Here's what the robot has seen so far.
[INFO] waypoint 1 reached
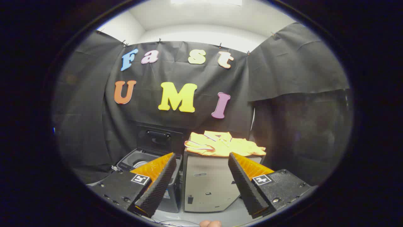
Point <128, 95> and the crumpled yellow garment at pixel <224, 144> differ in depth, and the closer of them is the crumpled yellow garment at pixel <224, 144>.
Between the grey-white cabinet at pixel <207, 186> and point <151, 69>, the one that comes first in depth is the grey-white cabinet at pixel <207, 186>.
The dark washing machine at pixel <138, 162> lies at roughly five hundred fifty-five millimetres from the camera.
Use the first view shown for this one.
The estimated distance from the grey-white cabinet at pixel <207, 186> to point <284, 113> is seven hundred seventy-one millimetres.
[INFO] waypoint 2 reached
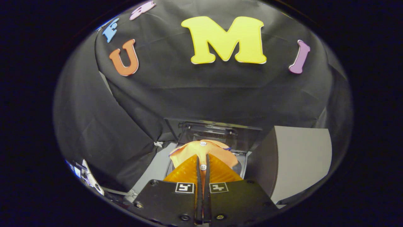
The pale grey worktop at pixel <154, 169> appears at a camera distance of one thousand sixty-seven millimetres.
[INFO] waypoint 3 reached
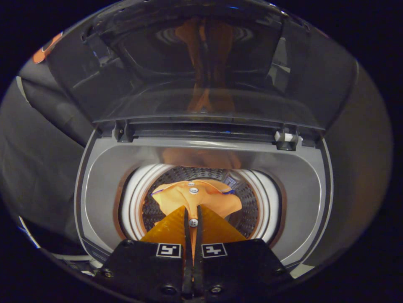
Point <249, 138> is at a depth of one hundred sixty-one millimetres.
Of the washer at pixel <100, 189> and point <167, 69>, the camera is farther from the washer at pixel <100, 189>.
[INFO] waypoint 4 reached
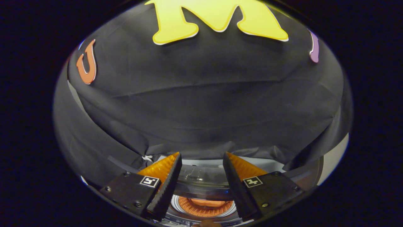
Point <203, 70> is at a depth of two hundred sixty-six millimetres.
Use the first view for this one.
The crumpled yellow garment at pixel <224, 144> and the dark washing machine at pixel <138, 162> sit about six hundred forty-two millimetres from each other.
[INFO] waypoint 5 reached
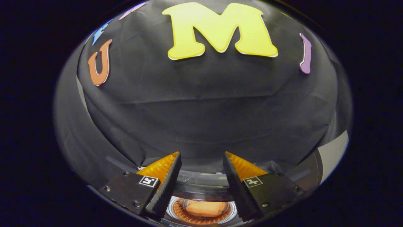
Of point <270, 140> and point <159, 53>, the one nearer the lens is point <159, 53>.
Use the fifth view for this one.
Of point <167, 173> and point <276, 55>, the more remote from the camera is point <276, 55>.
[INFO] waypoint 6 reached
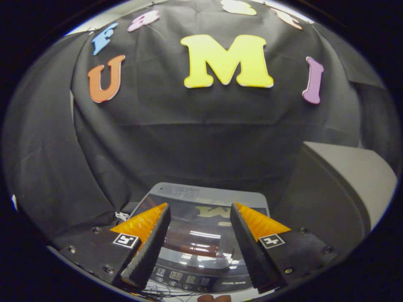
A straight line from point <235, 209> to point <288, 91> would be five hundred eleven millimetres long.
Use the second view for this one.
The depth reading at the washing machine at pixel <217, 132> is three hundred forty-three millimetres.
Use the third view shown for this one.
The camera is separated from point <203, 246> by sixty-four millimetres.
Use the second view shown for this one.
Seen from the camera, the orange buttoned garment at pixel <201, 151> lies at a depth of one hundred forty-four millimetres.
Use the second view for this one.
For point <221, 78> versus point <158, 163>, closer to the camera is point <221, 78>.
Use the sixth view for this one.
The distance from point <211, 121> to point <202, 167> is two hundred twenty-two millimetres.
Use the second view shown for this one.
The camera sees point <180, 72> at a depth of four hundred ninety-two millimetres.
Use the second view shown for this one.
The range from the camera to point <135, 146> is nine hundred seventy-six millimetres.
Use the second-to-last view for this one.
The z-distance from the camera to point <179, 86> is three hundred thirty-eight millimetres.
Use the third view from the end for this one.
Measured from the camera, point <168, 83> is three hundred two millimetres away.
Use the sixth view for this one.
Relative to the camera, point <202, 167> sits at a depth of five hundred sixty-seven millimetres.
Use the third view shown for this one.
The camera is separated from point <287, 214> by one hundred thirty-nine millimetres.
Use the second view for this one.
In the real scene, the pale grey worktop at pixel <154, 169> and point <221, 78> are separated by one thousand four hundred sixty millimetres, point to point.
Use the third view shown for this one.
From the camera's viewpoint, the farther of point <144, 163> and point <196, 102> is point <144, 163>.
